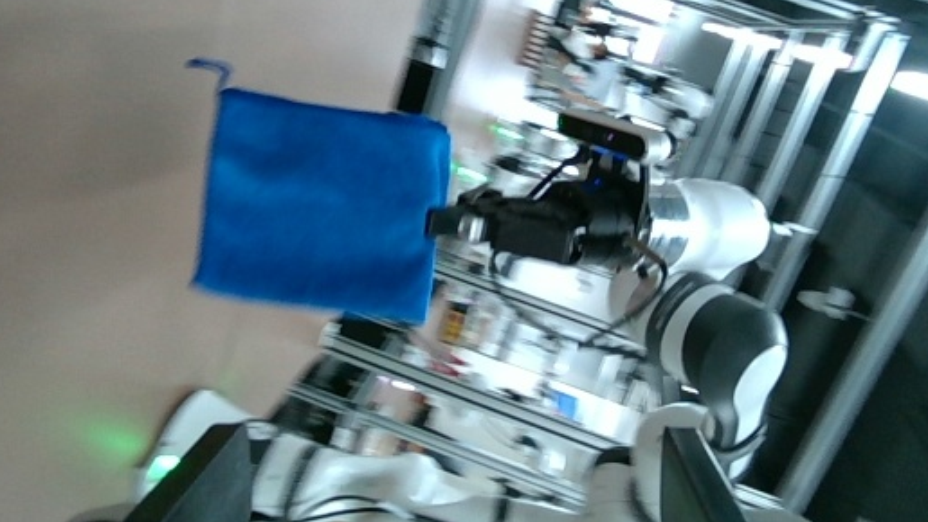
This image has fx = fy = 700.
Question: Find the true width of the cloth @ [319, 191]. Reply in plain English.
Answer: 17.0 cm wide.

